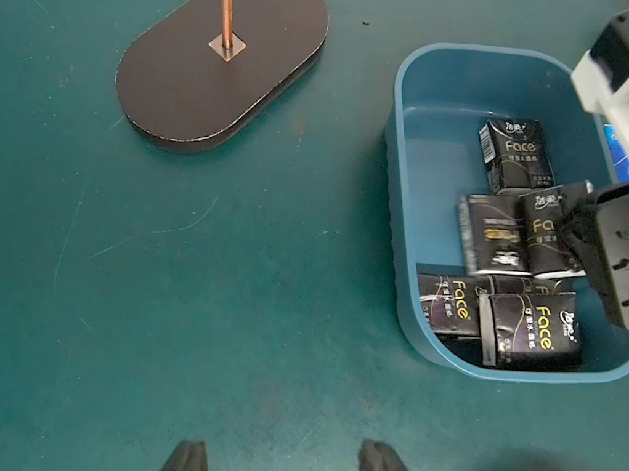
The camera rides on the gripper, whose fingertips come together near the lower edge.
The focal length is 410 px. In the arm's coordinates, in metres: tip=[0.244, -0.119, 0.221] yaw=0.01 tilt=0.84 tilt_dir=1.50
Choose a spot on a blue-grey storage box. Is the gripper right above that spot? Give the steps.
Blue-grey storage box: at (458, 84)
Spot straight below the gripper: (259, 427)
Gap right in the image ≈ 0.167 m
Gap up in the image ≈ 0.256 m
Image right, in the arm's axes = (cos(yaw), sin(yaw)) = (cos(0.01), sin(0.01)) = (1.000, 0.010)
Image up, in the arm's axes = (-sin(yaw), cos(yaw)) = (-0.010, 1.000)
Move = gap right * image right + gap up * image up = 0.167 * (1.000, 0.010) + 0.256 * (-0.010, 1.000) = (0.164, 0.258) m
Target = tip + move = (0.244, -0.119) + (0.164, 0.258) = (0.408, 0.139) m
Distance to move = sqrt(0.164^2 + 0.258^2) = 0.306 m
Lined up (within 0.02 m)? 0.306 >= 0.02, so no
